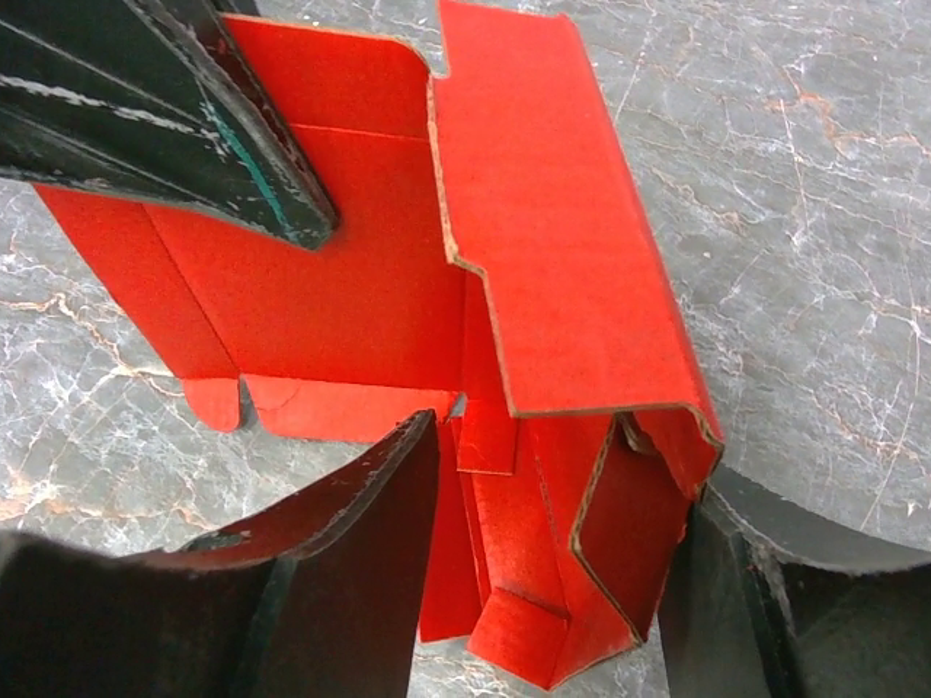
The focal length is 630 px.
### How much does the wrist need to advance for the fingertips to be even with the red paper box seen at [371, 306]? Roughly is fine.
5 centimeters

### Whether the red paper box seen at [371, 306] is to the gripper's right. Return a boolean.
False

